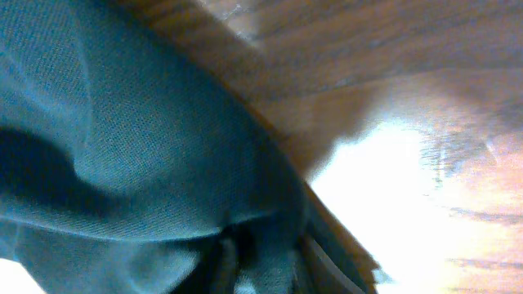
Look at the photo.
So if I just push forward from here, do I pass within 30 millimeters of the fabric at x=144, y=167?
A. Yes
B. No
B. No

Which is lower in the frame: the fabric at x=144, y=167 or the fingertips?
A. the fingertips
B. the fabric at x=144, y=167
A. the fingertips

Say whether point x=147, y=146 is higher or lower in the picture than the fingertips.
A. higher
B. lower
A. higher

